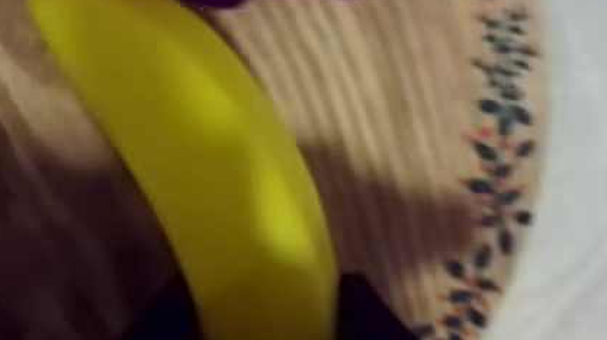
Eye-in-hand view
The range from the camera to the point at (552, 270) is 7.7 inches.
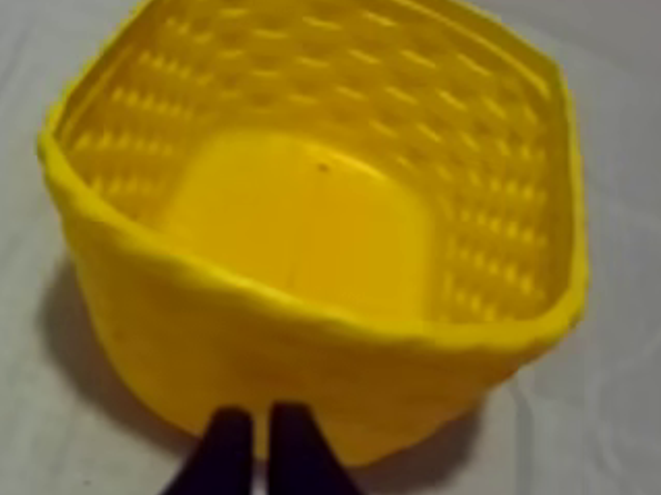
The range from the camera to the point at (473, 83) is 15.0 inches.
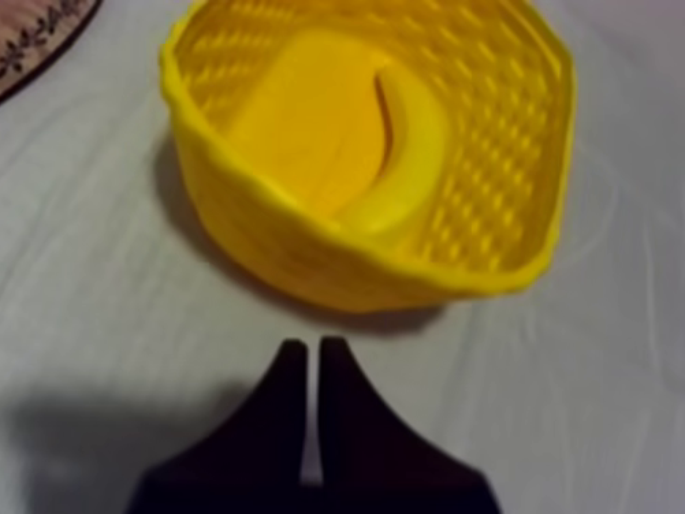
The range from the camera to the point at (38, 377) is 8.2 inches.
